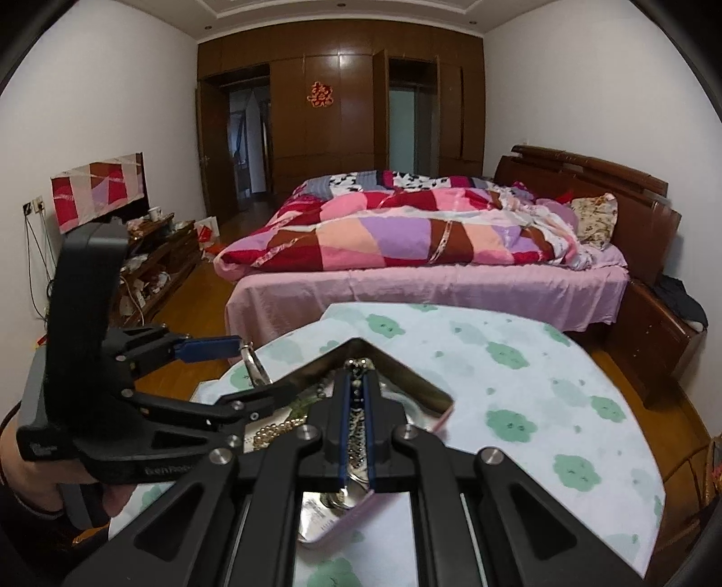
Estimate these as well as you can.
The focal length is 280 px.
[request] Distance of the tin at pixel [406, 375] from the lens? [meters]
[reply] Around 0.30 metres.
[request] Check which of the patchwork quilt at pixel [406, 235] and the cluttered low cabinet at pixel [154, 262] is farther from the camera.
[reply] The cluttered low cabinet.
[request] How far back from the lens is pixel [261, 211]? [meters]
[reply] Around 3.77 metres.
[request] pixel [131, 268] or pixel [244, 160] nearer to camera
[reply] Pixel [131, 268].
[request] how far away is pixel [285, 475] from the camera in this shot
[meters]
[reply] Around 0.06 metres.
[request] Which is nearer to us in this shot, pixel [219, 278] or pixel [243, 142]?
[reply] Pixel [219, 278].
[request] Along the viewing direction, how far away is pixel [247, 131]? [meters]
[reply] Around 3.79 metres.
